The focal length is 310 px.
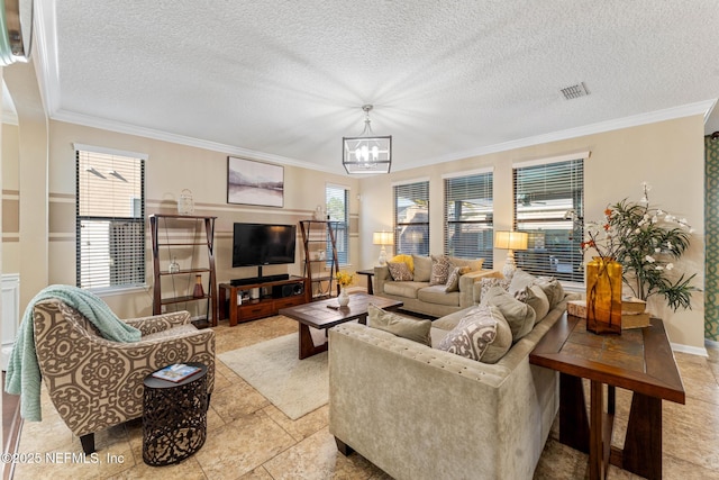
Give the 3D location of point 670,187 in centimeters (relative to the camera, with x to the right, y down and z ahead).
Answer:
(354, -60, 354)

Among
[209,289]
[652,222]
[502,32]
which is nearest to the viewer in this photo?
[502,32]

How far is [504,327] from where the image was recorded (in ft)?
5.19

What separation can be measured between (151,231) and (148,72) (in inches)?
82.5

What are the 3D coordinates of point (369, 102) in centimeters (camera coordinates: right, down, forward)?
(10, -146, 330)

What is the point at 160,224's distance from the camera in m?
4.26

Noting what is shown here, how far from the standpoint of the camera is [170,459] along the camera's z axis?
6.15 ft

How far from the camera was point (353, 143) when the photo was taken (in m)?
3.31

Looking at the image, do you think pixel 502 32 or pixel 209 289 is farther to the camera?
pixel 209 289

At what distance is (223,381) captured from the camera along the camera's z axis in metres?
2.81

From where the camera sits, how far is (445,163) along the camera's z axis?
5.54 metres

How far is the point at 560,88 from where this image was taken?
2.99m

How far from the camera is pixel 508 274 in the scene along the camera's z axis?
4227 millimetres

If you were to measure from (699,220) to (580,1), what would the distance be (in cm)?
302

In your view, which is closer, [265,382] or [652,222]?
[265,382]

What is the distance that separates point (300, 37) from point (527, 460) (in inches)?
116

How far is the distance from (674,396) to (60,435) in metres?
3.51

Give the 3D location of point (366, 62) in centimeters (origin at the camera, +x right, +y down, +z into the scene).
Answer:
(6, -147, 256)

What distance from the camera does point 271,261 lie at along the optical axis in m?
5.12

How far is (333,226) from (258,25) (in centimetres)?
455

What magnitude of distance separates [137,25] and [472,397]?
310 cm

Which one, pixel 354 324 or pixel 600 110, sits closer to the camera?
pixel 354 324

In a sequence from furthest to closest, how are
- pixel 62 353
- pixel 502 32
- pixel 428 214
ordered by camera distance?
pixel 428 214, pixel 502 32, pixel 62 353
